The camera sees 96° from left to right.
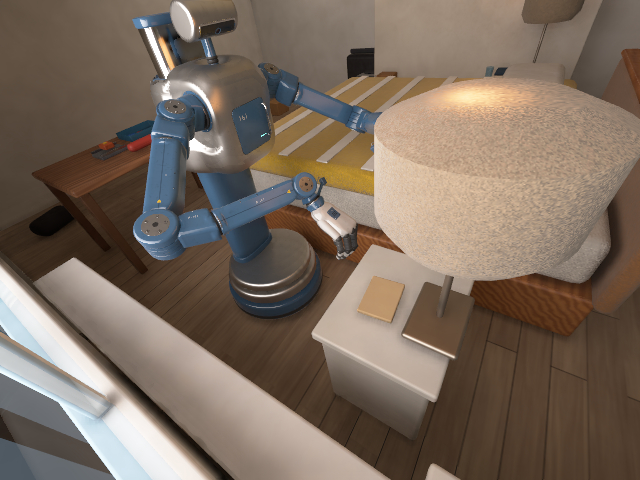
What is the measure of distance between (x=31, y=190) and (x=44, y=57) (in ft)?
4.574

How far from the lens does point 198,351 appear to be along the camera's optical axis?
885 mm

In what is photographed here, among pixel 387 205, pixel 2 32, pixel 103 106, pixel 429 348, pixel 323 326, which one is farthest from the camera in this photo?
pixel 103 106

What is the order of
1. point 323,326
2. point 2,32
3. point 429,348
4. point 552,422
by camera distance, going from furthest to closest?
point 2,32 → point 552,422 → point 323,326 → point 429,348

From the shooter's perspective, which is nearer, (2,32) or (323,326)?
(323,326)

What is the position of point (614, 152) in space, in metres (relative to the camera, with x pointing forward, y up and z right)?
(0.399, 0.122, 0.411)

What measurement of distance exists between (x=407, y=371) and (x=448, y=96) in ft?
2.477

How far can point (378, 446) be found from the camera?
4.067ft

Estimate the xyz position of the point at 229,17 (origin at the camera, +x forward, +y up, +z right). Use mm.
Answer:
(993, 772, -314)

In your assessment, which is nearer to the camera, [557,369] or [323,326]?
[323,326]

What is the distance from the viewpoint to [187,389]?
0.801m

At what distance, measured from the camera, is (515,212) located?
0.428 m

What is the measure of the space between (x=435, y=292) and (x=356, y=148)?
109.8 centimetres

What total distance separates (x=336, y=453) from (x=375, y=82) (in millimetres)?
3082

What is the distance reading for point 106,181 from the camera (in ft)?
6.058

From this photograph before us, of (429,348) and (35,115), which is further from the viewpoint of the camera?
(35,115)

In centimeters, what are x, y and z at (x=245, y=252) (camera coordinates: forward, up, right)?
(173.1, -7.6, -45.0)

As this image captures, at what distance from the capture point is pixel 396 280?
1.143m

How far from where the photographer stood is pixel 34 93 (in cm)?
296.8

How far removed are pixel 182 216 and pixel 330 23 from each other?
4.770 meters

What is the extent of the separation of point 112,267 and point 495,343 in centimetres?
279.1

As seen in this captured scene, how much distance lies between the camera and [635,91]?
1569 millimetres

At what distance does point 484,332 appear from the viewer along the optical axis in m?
1.558
